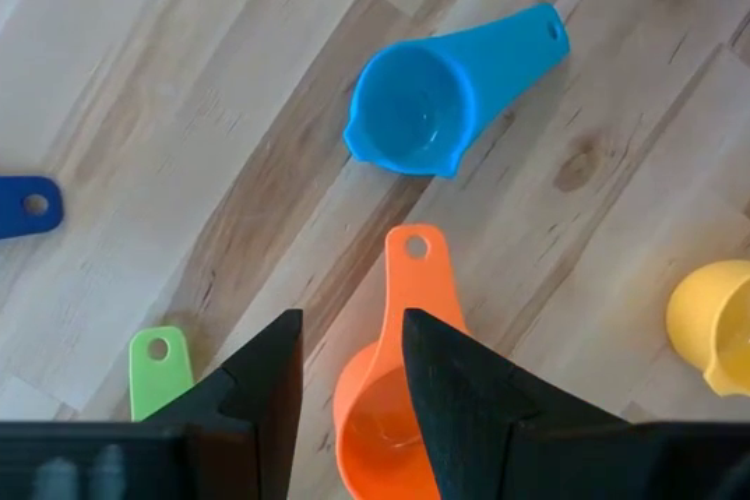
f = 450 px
**Question:** If a push sent the green handle at pixel (161, 375) sliding toward the blue cup at pixel (440, 83), which direction would it head from the camera's viewpoint, right or left?
**Answer:** Right

**Question:** Starting your eye at the green handle at pixel (161, 375) in the image and moving it to the orange cup at pixel (380, 451), does your gaze move right or left?
**Answer:** Right

